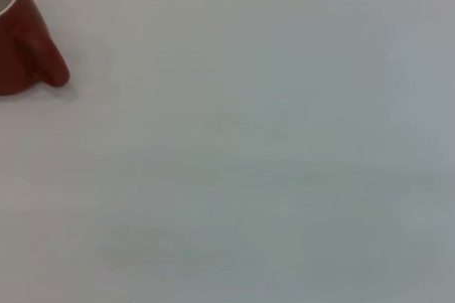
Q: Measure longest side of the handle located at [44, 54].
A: 5.6 centimetres
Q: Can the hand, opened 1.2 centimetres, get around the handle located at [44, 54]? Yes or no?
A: no
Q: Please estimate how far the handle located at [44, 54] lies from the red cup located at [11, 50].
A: 2.7 centimetres
